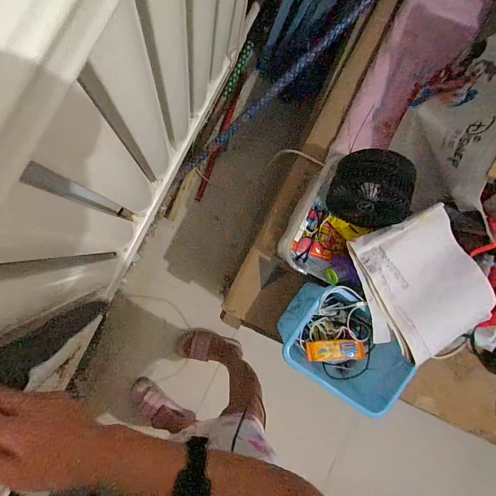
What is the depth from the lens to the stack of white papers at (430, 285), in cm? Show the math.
Edge pixels: (373, 232), (444, 350)
Real span parallel to the image plane ≈ 28.4 cm
Apparent span = sqrt((444 - 373)^2 + (350 - 232)^2) = 138 px
Focal length ≈ 300 px
Depth = focal length * real span / apparent span = 300 * 28.4 / 138 = 61.7 cm
